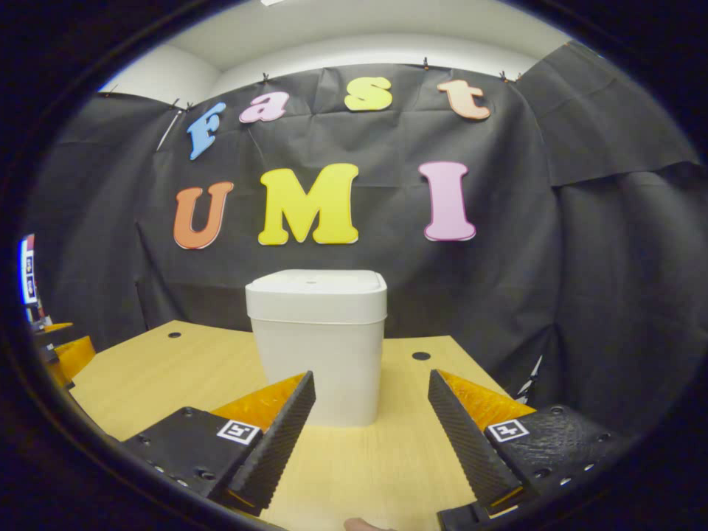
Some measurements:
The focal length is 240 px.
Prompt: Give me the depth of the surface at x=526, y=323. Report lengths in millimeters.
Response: roughly 621 mm

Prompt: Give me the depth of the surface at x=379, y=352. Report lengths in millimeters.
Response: roughly 308 mm

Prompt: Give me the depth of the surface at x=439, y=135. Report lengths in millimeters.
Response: roughly 661 mm

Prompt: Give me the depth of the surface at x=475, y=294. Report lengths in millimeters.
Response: roughly 679 mm

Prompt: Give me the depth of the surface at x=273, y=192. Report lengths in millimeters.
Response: roughly 739 mm

